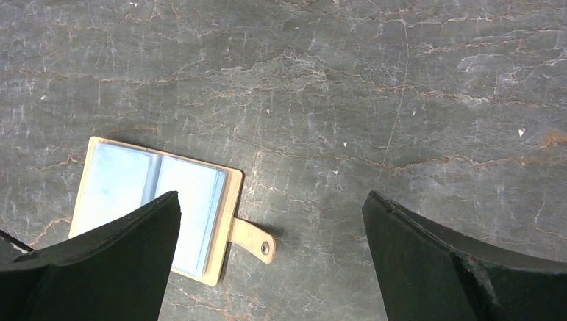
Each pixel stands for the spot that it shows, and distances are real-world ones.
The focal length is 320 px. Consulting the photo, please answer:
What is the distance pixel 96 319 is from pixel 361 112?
225 mm

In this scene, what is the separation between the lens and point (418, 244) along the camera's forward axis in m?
0.09

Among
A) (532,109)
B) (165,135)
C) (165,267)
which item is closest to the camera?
(165,267)

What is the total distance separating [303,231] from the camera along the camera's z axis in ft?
0.87

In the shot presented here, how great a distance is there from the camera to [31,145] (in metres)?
0.35

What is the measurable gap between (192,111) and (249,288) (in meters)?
0.17

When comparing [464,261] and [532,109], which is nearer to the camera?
[464,261]

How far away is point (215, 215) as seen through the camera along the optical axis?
0.906ft

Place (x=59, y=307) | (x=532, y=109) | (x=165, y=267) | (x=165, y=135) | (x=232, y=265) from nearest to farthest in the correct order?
(x=59, y=307), (x=165, y=267), (x=532, y=109), (x=232, y=265), (x=165, y=135)

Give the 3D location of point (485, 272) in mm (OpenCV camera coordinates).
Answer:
(40, 23, 64)

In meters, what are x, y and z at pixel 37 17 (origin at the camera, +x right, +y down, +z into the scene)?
(-0.286, -0.167, 0.359)

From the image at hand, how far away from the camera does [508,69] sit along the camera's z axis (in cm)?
23.3

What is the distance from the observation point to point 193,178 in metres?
0.28

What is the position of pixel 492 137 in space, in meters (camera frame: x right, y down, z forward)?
(0.151, -0.017, 0.233)

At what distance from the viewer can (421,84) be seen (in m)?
0.25

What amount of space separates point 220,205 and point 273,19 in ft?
0.56

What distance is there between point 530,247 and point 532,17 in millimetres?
163

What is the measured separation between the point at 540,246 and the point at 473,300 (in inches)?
8.18

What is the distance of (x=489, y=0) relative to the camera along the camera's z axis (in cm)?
23.9

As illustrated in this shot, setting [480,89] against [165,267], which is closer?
[165,267]

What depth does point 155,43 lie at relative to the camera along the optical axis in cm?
31.3

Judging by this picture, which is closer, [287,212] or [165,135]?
[287,212]

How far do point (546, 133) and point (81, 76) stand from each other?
424 mm
